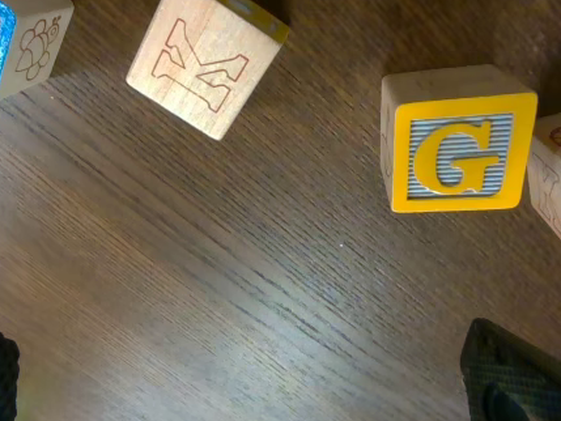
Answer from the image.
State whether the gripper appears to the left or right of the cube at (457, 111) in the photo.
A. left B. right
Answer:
A
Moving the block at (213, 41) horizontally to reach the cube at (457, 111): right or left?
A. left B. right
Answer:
B
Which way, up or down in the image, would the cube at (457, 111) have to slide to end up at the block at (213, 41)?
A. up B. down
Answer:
A
